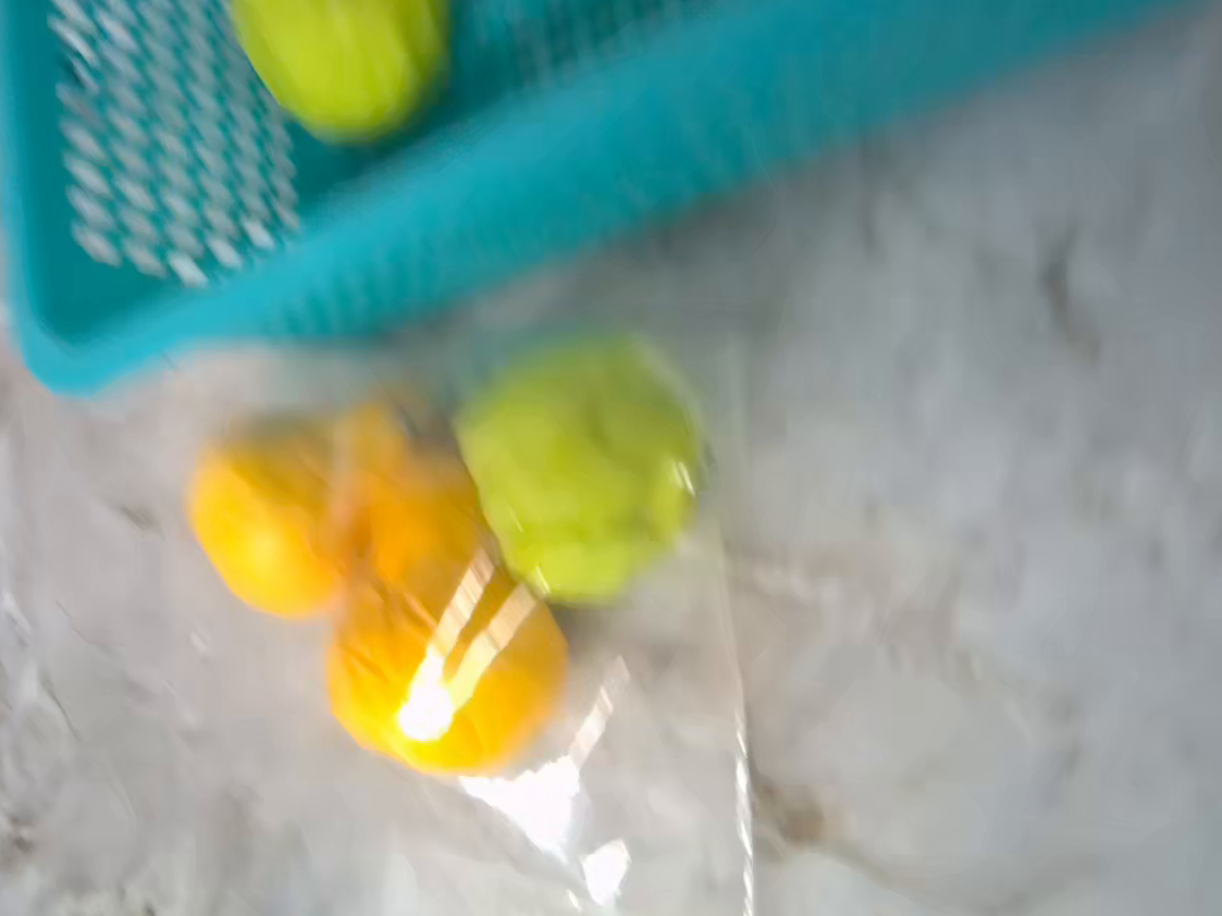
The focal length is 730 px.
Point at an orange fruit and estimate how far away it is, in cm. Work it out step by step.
Pixel: (451, 655)
Edge pixels: (328, 662), (567, 662)
Apparent span = 567 - 328 = 239 px
True span: about 7.4 cm
Distance = focal length * true span / apparent span = 730 * 7.4 / 239 = 22.6 cm
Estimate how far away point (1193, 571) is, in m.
0.18
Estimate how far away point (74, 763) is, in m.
0.36
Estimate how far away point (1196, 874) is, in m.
0.18
